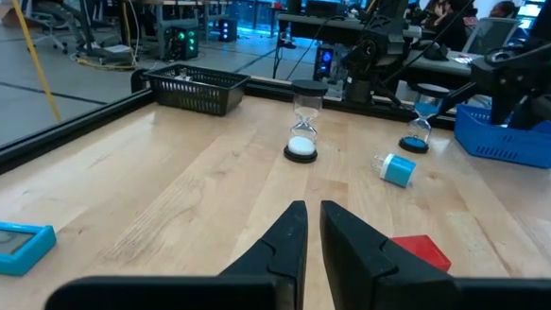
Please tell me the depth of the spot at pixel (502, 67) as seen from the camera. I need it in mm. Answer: Maybe 405 mm.
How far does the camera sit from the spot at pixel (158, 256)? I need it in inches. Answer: Around 9.4 in.
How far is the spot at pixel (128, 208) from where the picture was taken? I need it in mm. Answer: Roughly 285 mm.
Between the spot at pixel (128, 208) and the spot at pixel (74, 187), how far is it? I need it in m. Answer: About 0.068 m apart.
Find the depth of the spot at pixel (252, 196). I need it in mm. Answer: About 323 mm from the camera.
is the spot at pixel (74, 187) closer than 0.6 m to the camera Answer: yes
